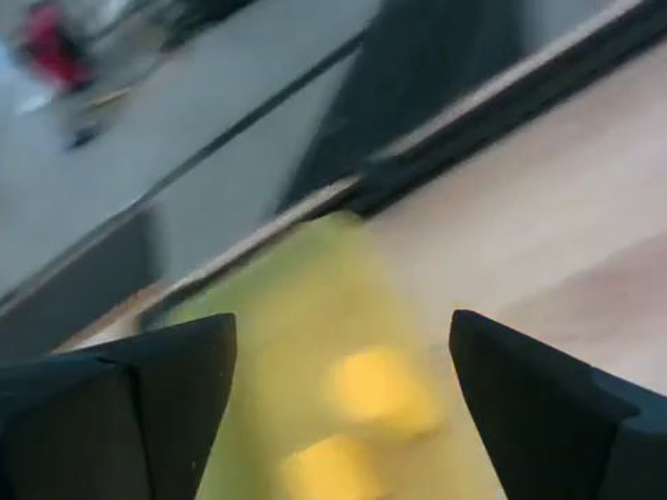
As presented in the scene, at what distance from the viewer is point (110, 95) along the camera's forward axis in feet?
8.251

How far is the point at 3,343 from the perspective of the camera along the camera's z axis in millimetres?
1966

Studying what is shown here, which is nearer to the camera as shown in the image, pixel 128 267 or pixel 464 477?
pixel 464 477

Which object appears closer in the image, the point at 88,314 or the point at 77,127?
the point at 88,314

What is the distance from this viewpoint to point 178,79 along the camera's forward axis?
2237 millimetres

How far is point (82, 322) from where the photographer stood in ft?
5.752

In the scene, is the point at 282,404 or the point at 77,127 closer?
the point at 282,404

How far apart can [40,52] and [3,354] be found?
1758mm

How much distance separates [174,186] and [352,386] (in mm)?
1839

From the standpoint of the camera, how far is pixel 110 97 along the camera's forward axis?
98.74 inches

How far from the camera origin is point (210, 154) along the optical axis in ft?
6.078

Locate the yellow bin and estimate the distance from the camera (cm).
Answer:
(267, 320), 30.5 cm

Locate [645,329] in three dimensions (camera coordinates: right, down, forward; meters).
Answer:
(0.139, 0.036, 0.211)

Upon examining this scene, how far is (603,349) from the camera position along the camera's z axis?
8.45 inches

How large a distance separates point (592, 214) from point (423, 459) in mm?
153

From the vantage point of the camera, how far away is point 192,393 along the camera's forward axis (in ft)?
0.254

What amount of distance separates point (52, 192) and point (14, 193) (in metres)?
0.449

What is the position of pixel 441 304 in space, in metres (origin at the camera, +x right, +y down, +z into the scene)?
(0.060, 0.031, 0.258)
